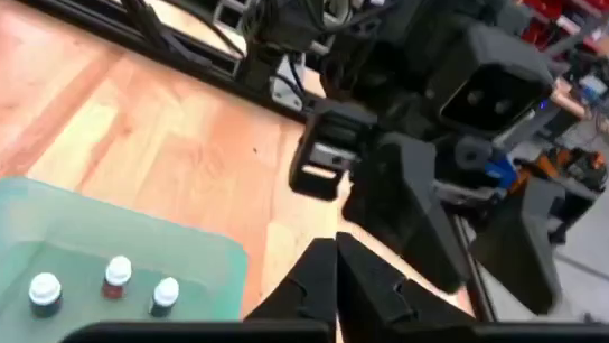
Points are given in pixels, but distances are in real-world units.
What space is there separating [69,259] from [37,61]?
25.8 cm

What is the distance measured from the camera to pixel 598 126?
2446mm

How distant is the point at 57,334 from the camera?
0.829 ft

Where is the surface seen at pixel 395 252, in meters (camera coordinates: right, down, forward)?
(0.045, 0.040, 0.178)

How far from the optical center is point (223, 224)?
38.3cm

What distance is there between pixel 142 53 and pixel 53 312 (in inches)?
14.28

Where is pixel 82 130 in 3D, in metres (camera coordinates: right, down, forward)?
(-0.235, -0.043, 0.377)

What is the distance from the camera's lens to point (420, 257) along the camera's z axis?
0.535 feet

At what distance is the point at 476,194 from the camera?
0.219m

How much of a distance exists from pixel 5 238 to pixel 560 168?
292.5cm

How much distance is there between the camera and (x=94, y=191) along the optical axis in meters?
0.340

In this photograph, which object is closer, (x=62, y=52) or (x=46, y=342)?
(x=46, y=342)

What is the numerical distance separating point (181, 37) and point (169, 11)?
97 millimetres

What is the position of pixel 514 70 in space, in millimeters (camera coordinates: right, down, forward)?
(98, -47, 170)

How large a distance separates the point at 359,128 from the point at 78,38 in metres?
0.444

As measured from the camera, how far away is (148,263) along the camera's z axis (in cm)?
31.2

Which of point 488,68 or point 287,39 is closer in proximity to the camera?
point 488,68

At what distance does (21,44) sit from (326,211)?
0.413 meters

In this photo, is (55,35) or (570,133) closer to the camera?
(55,35)

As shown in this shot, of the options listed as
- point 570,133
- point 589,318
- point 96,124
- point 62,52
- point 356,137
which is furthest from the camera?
point 570,133

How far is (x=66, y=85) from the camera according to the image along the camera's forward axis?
40.6cm

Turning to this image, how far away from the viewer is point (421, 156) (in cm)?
18.9

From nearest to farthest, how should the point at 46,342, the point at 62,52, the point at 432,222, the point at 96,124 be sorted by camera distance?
the point at 432,222, the point at 46,342, the point at 96,124, the point at 62,52
